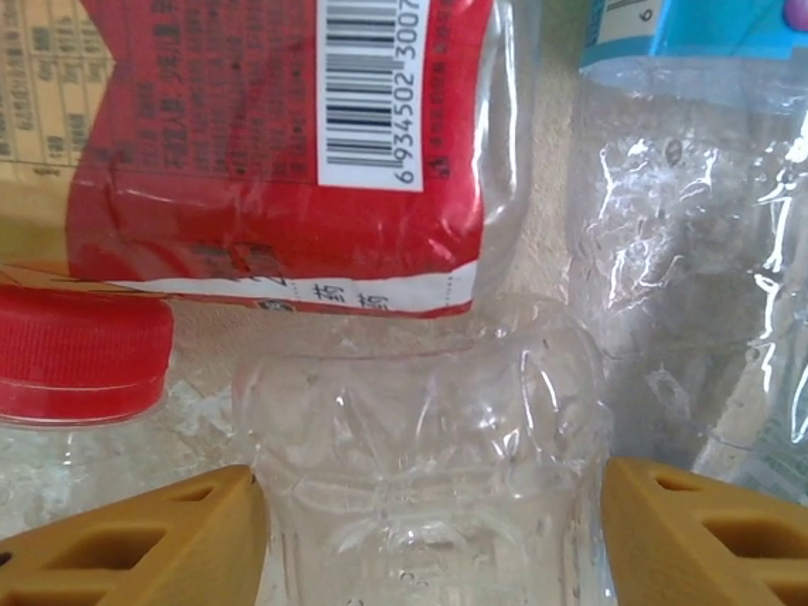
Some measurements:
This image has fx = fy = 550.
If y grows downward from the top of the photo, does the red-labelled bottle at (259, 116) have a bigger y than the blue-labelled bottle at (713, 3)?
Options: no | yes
yes
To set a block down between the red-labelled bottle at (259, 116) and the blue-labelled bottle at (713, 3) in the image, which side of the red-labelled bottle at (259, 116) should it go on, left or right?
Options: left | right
right
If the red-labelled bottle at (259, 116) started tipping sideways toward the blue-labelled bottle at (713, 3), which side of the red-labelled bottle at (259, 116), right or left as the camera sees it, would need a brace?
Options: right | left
right
